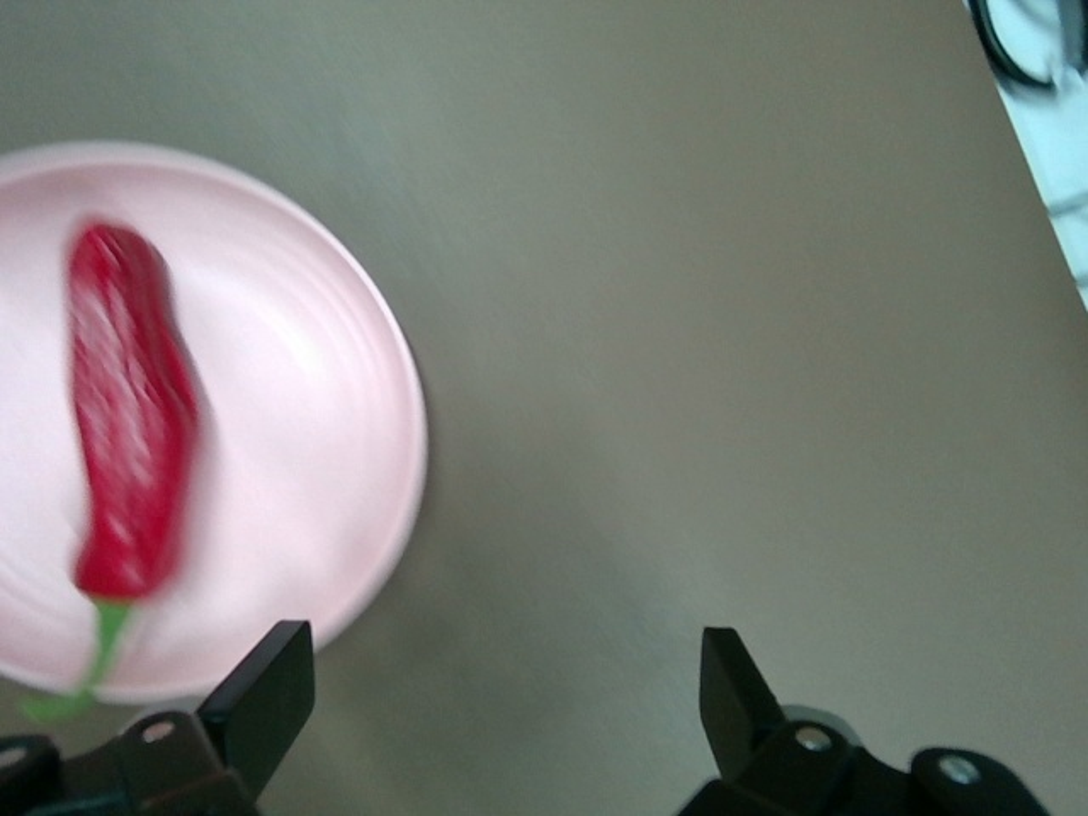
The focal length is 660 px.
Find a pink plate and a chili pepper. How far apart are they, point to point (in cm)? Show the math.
Pink plate: pixel (311, 468), depth ≈ 26.7 cm
Chili pepper: pixel (133, 390), depth ≈ 22.6 cm
Offset across the image ≈ 5.6 cm
Depth offset = 26.7 - 22.6 = 4.1 cm
Straight-line distance = √(offset across the image² + depth offset²) = √(5.6² + 4.1²) = 6.9 cm
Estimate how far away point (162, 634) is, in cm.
25.6
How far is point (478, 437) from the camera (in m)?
0.28
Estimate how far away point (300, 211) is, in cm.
23.8
